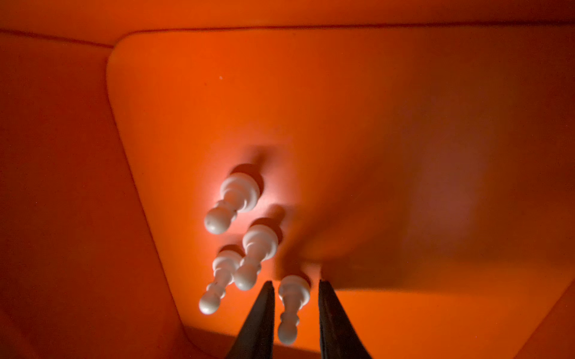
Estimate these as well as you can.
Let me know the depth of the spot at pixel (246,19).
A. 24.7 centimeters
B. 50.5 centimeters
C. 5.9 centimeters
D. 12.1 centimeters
C
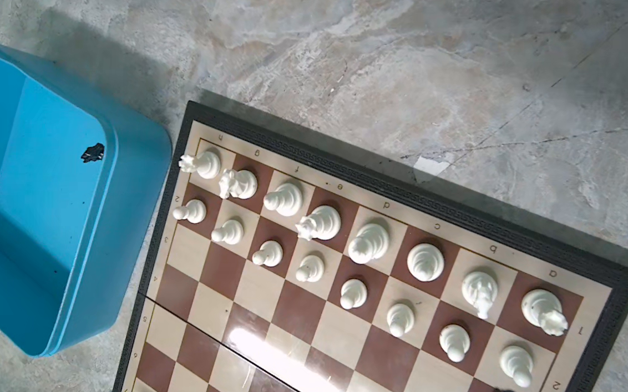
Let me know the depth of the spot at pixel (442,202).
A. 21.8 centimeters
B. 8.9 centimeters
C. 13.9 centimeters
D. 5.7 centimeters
A
